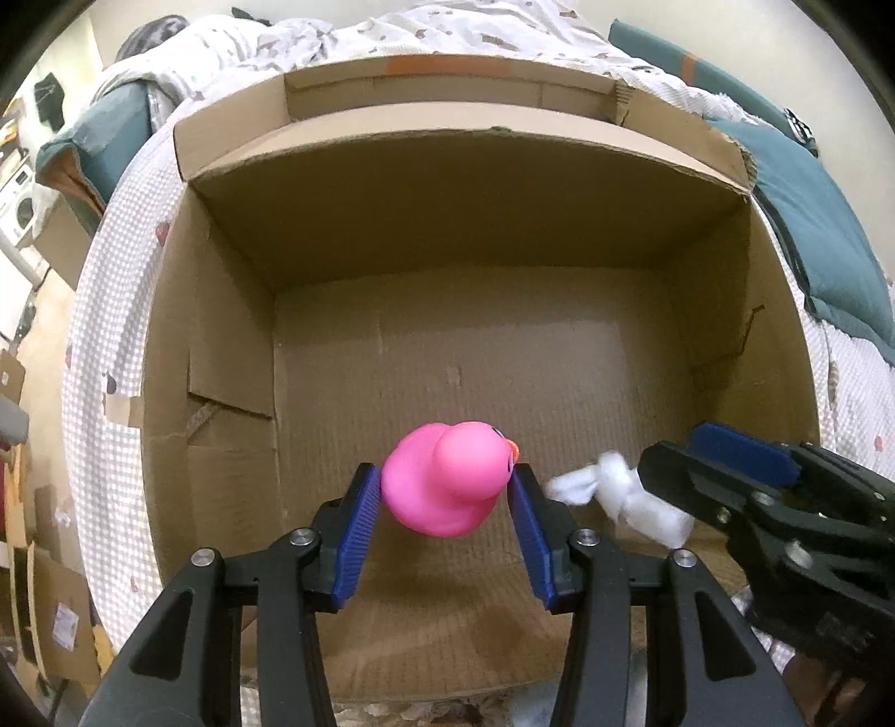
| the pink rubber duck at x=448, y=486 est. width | 4.1 cm |
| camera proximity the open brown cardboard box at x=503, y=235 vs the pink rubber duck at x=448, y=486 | the pink rubber duck |
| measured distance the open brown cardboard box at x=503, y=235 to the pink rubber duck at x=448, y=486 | 13.0 cm |
